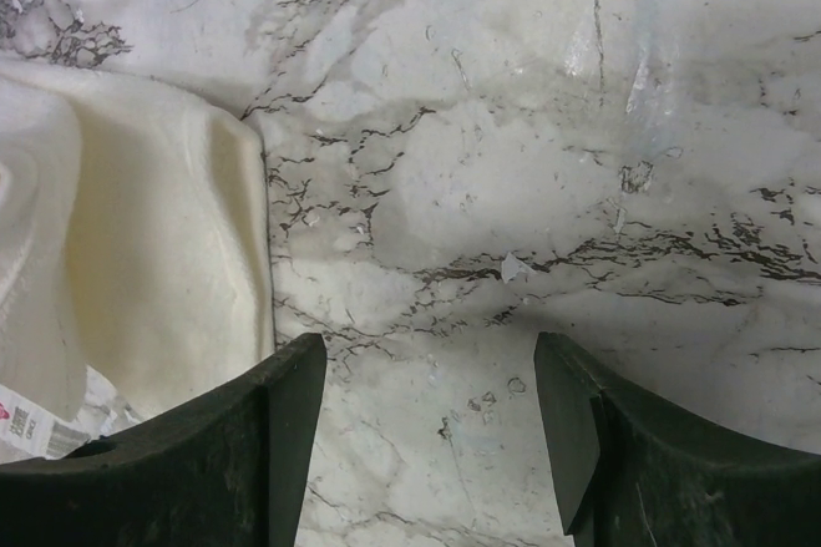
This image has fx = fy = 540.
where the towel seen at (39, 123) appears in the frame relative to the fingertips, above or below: above
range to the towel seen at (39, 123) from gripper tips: 161 mm
